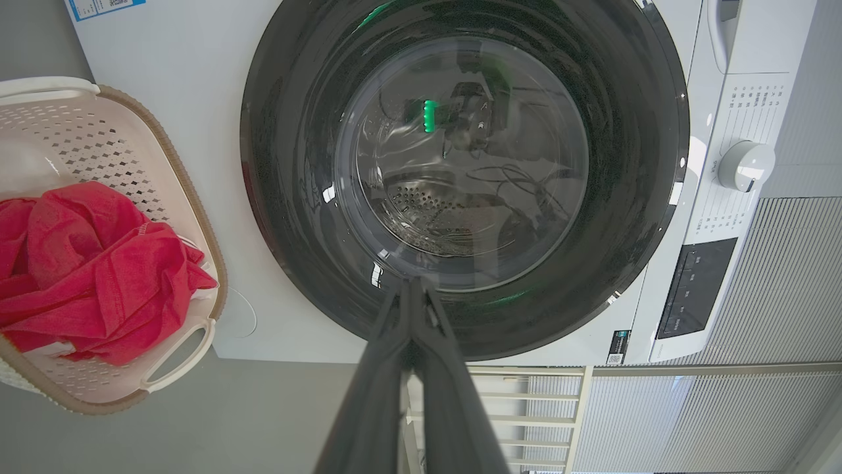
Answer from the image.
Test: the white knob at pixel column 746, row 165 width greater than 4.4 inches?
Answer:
no
